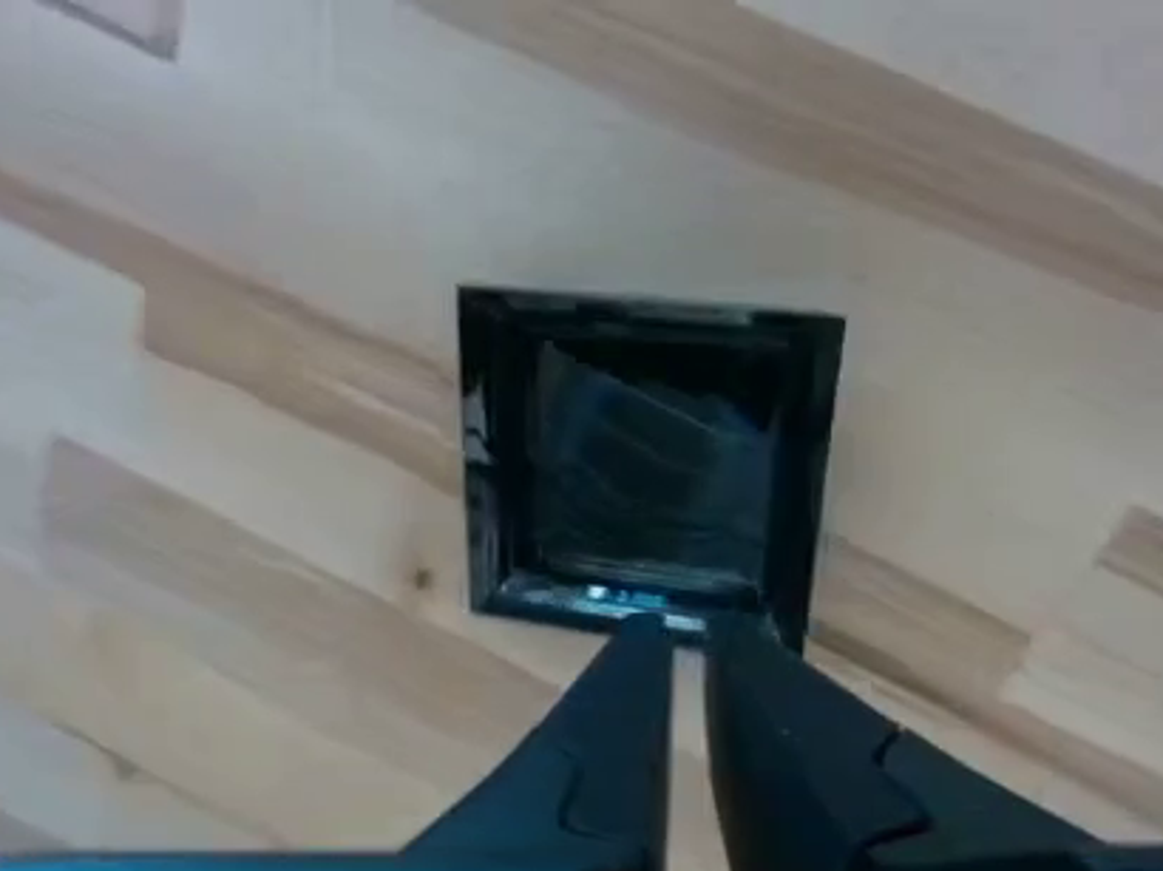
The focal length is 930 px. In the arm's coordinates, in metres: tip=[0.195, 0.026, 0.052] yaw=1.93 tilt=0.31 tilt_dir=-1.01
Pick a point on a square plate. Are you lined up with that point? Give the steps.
Square plate: pixel (648, 458)
Spot straight below the gripper: (779, 477)
Offset right in the image ≈ -0.023 m
Offset up in the image ≈ 0.001 m
Image right, in the arm's axes = (cos(yaw), sin(yaw)) = (cos(1.93), sin(1.93)) = (-0.352, 0.936)
Image up, in the arm's axes = (-sin(yaw), cos(yaw)) = (-0.936, -0.352)
Move = offset right × image right + offset up × image up = -0.023 × (-0.352, 0.936) + 0.001 × (-0.936, -0.352) = (0.007, -0.022) m
Goal = tip + move = (0.195, 0.026) + (0.007, -0.022) = (0.202, 0.004) m
Length of the move = √(0.007² + (-0.022)²) = 0.023 m
Lined up (within 0.02 m)? 0.023 ≥ 0.02, so no
